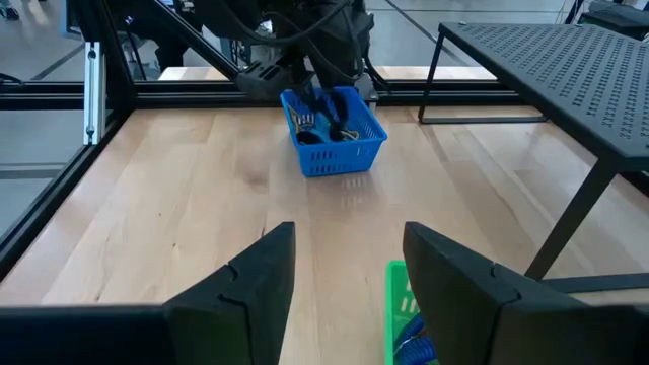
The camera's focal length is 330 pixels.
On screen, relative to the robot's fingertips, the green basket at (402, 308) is lower.
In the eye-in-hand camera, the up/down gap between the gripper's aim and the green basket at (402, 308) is 14.0 centimetres down.
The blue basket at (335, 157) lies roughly 29.7 centimetres from the fingertips.
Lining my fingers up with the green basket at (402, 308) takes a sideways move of 5.5 centimetres right.
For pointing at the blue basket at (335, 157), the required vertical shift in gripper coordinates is down.
